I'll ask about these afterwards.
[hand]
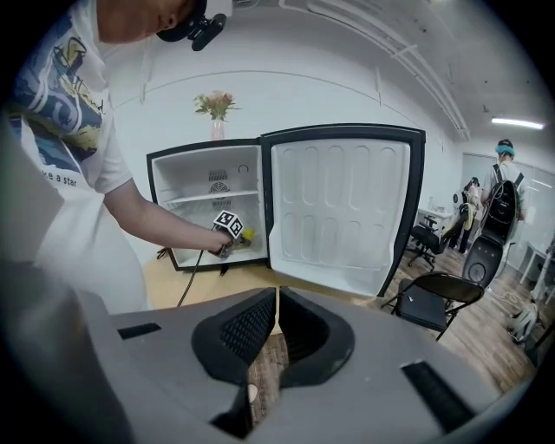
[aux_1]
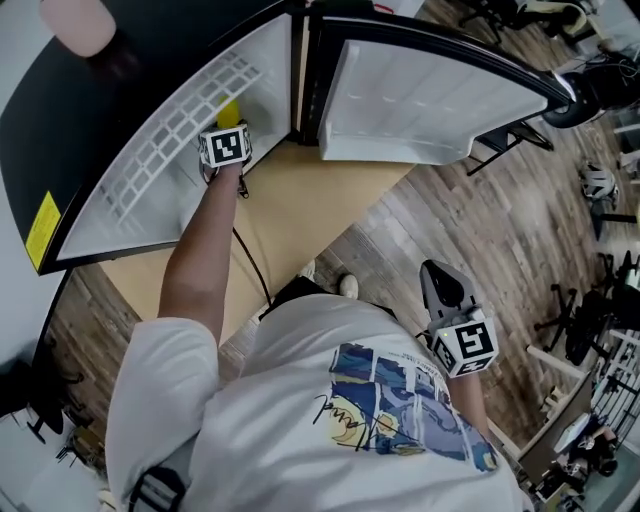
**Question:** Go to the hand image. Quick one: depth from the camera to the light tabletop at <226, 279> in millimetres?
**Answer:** 452 millimeters or so.

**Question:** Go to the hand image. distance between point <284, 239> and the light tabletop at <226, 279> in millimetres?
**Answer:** It's about 271 millimeters.

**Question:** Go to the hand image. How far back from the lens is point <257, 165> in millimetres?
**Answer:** About 414 millimeters from the camera.

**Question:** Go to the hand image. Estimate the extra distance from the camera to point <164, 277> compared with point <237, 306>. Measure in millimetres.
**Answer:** My estimate is 347 millimeters.

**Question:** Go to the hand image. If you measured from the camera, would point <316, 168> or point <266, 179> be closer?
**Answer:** It looks like point <316, 168> is nearer.

